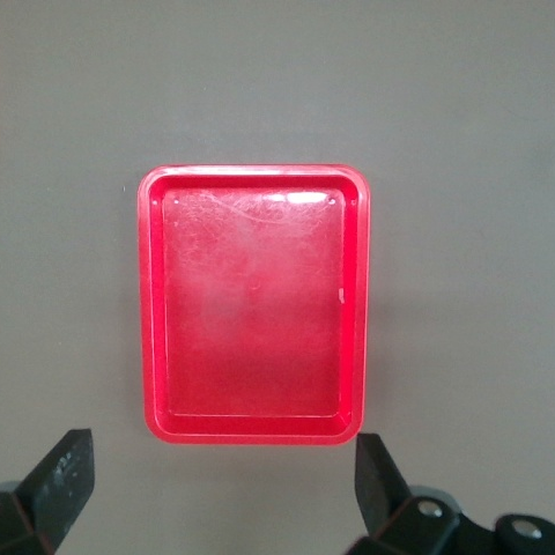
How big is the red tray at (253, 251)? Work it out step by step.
Real span ≈ 32.9 cm
Edge pixels: (253, 167), (253, 443)
Span in pixels = 443 − 167 = 276 px
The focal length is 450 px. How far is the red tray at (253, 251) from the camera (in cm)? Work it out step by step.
Depth = focal length × real span ÷ span in pixels = 450 × 32.9 ÷ 276 = 53.6 cm
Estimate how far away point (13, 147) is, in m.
0.54
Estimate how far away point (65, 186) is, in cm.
54.1
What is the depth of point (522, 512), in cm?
57.8
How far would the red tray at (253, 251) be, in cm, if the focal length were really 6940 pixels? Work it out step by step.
Depth = focal length × real span ÷ span in pixels = 6940 × 32.9 ÷ 276 = 827.3 cm
